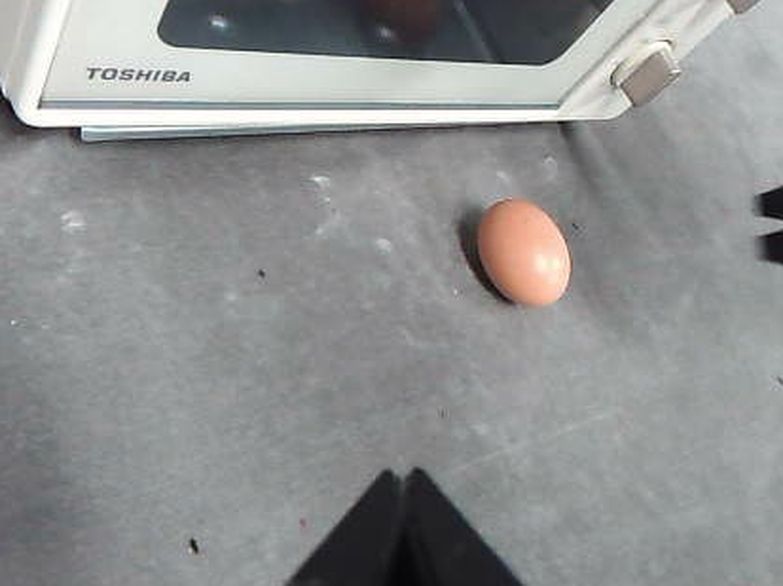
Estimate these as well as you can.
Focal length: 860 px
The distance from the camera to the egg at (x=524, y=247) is 43.8cm.
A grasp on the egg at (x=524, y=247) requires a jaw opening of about 4.7cm.
